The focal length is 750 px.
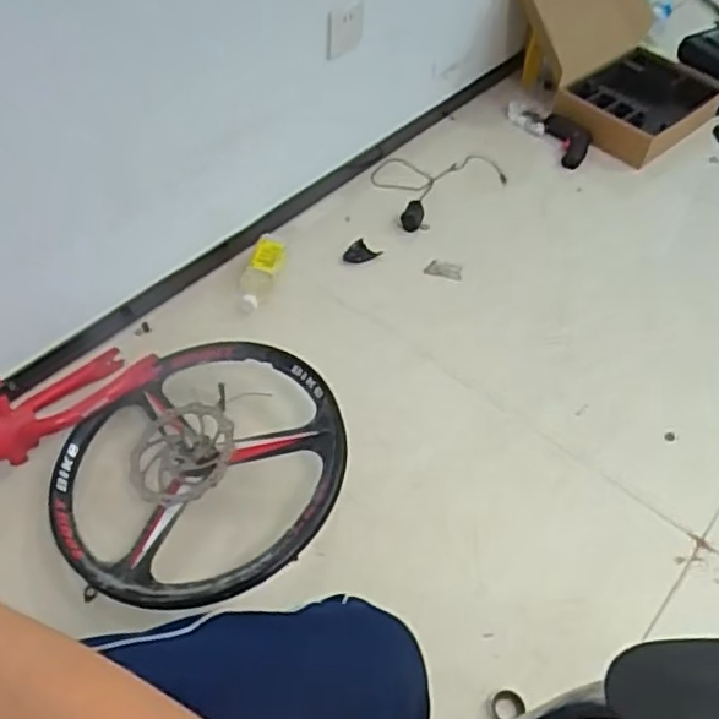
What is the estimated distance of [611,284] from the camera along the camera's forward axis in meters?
1.393

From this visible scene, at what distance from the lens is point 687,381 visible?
1.295 meters

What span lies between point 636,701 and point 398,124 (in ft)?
4.810

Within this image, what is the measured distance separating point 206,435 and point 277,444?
99 mm

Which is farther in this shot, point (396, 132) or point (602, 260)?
point (396, 132)

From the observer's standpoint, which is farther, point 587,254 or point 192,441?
point 587,254

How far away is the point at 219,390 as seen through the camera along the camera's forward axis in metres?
1.209

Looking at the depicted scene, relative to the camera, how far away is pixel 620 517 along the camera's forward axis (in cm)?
112.7

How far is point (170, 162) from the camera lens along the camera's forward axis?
3.345ft

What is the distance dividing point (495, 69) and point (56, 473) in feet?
4.666

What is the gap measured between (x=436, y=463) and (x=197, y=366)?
0.408 m

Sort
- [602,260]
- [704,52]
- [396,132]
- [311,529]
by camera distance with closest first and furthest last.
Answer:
[311,529], [602,260], [396,132], [704,52]

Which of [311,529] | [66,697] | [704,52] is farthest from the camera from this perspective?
[704,52]

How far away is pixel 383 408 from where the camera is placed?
4.104 feet

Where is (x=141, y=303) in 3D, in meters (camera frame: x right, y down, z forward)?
(-0.366, -0.095, 1.260)

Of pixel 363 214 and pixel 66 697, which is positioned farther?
pixel 363 214

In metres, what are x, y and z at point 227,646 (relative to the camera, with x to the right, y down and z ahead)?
(-0.082, 0.178, 0.466)

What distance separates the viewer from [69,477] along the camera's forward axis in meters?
1.071

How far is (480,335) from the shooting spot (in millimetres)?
1277

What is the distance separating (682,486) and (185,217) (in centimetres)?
85.6

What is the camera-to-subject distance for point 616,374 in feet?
4.165

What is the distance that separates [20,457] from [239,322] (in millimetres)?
431

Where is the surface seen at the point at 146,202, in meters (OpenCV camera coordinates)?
(-0.301, -0.221, 1.060)
